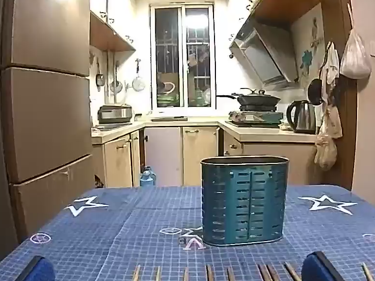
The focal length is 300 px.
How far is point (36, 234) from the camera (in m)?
0.54
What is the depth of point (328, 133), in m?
1.44
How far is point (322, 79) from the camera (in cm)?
142.5
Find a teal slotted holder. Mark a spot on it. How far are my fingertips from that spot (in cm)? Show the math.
Where the fingertips would meet: pixel (178, 254), depth ≈ 13.1 cm
Teal slotted holder: pixel (244, 201), depth ≈ 47.4 cm
Ahead = object depth − fingertip depth = 47.4 − 13.1 = 34.3 cm
Right of the fingertips ≈ 10.6 cm
Down from the fingertips ≈ 0.6 cm
Total distance = √(ahead² + right² + down²) = √(34.3² + 10.6² + 0.6²) = 35.9 cm
